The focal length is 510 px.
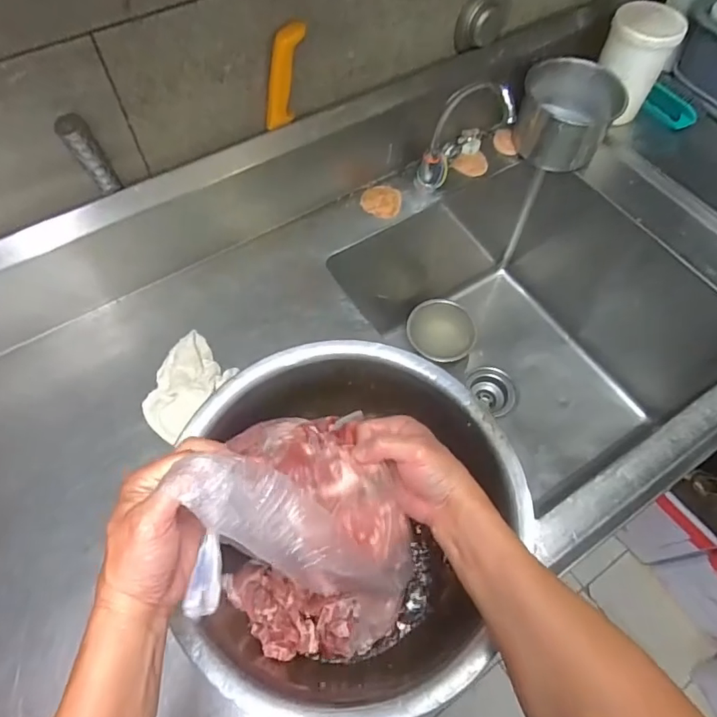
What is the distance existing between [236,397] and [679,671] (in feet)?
4.747

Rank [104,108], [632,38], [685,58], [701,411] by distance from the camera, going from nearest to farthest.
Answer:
1. [104,108]
2. [701,411]
3. [632,38]
4. [685,58]

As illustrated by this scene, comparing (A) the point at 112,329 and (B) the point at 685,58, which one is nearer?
(A) the point at 112,329

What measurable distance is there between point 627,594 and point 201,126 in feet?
4.972

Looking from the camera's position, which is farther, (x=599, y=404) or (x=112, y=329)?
(x=599, y=404)

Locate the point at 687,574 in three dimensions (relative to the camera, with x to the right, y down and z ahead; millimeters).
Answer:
(817, 538, 1272)

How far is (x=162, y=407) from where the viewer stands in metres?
0.700

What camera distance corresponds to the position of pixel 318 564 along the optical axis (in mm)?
446

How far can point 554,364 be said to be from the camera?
46.91 inches

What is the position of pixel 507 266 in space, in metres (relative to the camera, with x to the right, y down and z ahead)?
(0.370, -0.228, 1.266)

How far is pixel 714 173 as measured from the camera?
1016mm

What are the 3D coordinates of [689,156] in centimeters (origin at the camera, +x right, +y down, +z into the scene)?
(66.9, -40.8, 103.2)

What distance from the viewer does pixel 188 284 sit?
32.74 inches

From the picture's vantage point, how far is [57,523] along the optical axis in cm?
64.2

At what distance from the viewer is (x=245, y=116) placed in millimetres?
716

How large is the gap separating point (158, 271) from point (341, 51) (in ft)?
1.454

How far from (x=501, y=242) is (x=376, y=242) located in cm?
32.3

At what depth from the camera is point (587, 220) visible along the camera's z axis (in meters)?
1.098

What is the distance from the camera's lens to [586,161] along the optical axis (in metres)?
0.946

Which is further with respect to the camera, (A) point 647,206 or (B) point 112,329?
(A) point 647,206

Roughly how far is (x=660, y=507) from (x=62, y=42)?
144.5 cm

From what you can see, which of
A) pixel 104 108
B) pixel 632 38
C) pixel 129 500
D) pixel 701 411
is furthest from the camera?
pixel 632 38

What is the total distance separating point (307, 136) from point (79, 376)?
0.496m
